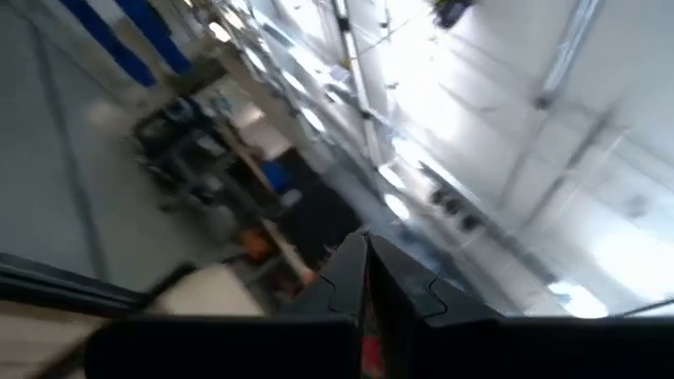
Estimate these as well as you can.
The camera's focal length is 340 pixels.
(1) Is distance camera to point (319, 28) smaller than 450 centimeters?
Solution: Yes
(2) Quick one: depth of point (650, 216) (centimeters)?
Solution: About 209.3 centimeters
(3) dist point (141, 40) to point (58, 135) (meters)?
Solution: About 2.104 meters
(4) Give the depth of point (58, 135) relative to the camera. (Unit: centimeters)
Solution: About 249.4 centimeters
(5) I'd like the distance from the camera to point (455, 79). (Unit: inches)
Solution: About 102.9 inches
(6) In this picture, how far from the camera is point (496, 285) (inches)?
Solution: About 144.9 inches
